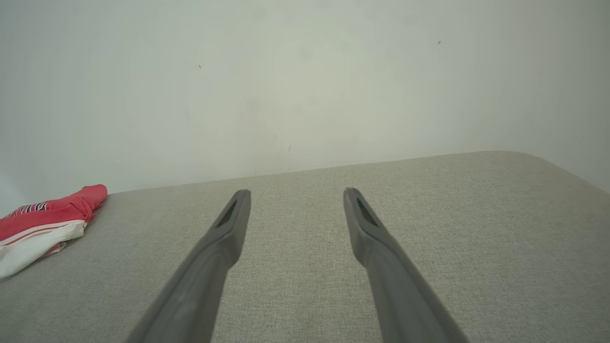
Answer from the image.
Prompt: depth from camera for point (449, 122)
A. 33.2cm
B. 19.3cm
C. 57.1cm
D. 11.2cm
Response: C

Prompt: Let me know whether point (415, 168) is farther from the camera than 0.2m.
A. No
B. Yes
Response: B

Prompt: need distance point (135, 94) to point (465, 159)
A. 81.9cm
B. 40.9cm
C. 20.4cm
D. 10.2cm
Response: A

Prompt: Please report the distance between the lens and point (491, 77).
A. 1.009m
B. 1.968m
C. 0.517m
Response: C

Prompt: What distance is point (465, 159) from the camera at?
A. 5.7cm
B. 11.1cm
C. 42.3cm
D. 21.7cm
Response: C

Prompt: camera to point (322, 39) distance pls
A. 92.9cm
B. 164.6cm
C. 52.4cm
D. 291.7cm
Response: C

